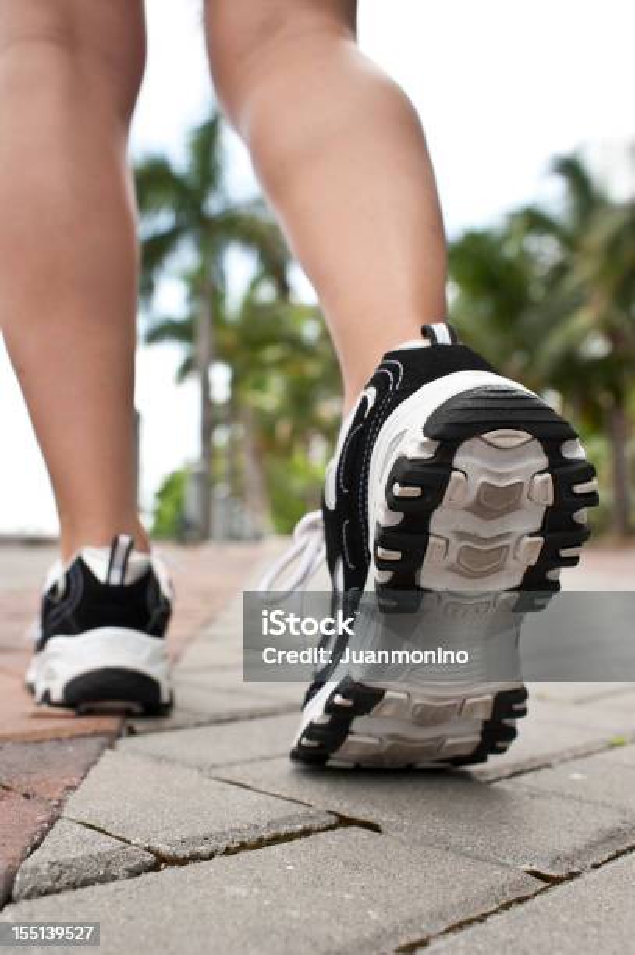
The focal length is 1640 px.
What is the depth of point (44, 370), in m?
1.099
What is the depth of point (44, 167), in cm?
109.8
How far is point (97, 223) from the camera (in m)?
1.126
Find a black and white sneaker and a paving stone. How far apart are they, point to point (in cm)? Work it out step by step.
Black and white sneaker: pixel (439, 532), depth ≈ 85.4 cm
Paving stone: pixel (180, 809), depth ≈ 88.7 cm
Offset across the image ≈ 20.4 cm
Depth offset = 88.7 − 85.4 = 3.3 cm
Straight-line distance = √(offset across the image² + depth offset²) = √(20.4² + 3.3²) = 20.7 cm
